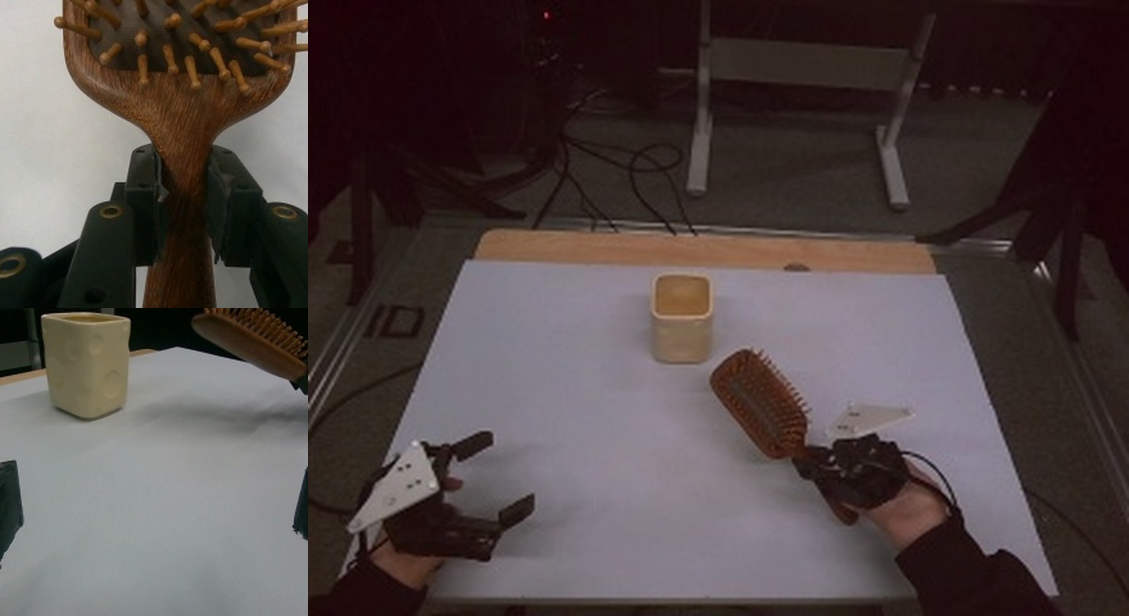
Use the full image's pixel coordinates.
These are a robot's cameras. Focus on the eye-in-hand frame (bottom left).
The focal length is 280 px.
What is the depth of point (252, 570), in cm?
17.7
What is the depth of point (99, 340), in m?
0.293
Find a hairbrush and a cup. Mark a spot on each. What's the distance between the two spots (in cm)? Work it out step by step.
Hairbrush: pixel (254, 340), depth ≈ 28.7 cm
Cup: pixel (86, 362), depth ≈ 29.8 cm
Offset across the image ≈ 17.7 cm
Depth offset = 29.8 − 28.7 = 1.1 cm
Straight-line distance = √(offset across the image² + depth offset²) = √(17.7² + 1.1²) = 17.7 cm
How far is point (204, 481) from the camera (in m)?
0.253
